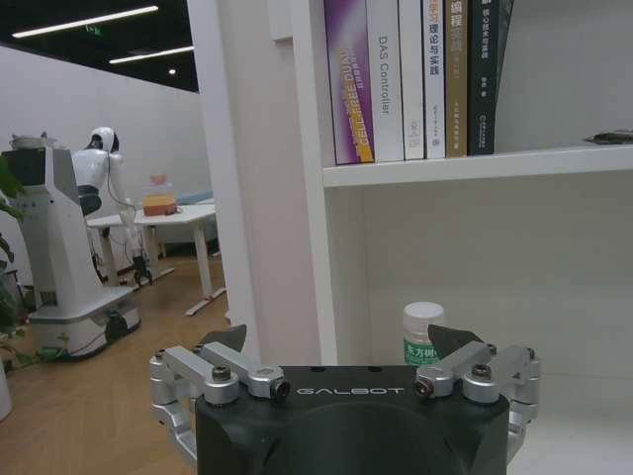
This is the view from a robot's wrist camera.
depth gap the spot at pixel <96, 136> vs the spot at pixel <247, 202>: 76.6 inches.
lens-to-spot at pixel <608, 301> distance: 21.7 inches.
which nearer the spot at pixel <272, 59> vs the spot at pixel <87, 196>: The spot at pixel <272, 59>.
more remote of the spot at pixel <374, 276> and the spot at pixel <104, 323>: The spot at pixel <104, 323>.
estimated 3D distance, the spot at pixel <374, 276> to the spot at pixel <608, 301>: 13.2 inches.
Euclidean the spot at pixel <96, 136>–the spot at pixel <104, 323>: 49.4 inches.
